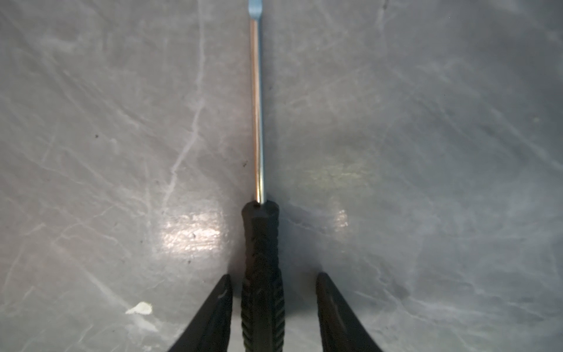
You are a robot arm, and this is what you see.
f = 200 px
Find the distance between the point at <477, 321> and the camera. Roughly 102 mm.
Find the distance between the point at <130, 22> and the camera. It's 77 mm away.
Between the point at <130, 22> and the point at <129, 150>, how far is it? Approximately 47 mm.
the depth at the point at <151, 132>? The depth is 85 mm.
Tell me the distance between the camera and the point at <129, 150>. Its depth is about 86 mm.
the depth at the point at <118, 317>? Roughly 104 mm from the viewpoint.
